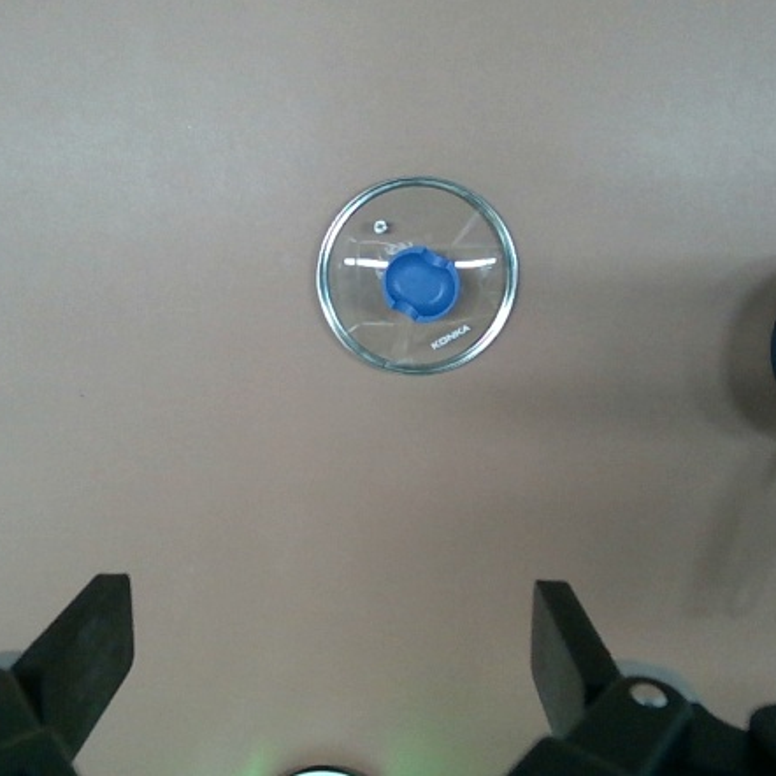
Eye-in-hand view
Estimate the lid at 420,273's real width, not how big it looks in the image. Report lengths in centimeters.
17.3 cm.

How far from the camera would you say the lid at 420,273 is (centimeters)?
54.3 cm.

